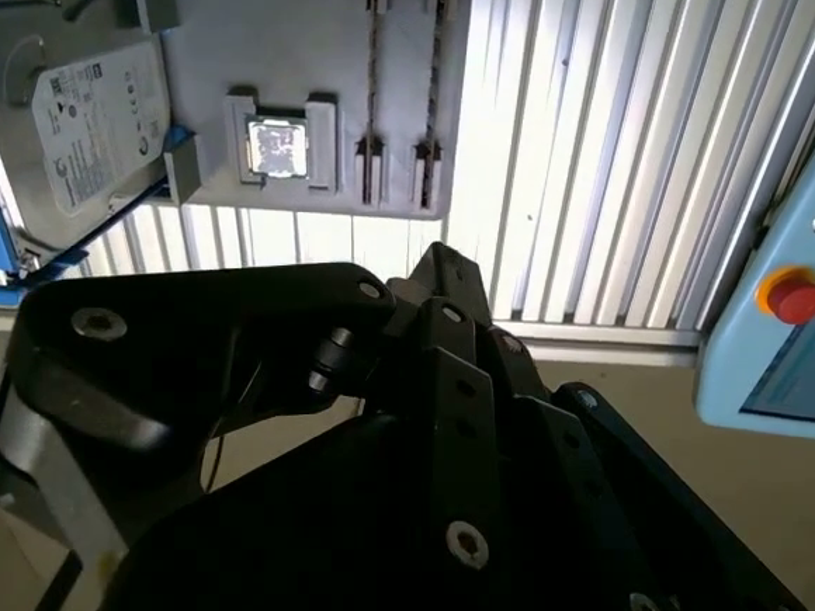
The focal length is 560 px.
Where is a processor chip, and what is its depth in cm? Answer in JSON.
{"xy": [276, 139], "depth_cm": 32.9}
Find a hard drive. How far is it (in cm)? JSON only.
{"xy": [70, 94], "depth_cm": 23.7}
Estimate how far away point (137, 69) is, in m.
0.286
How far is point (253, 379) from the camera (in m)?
0.096
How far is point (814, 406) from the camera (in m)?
0.419
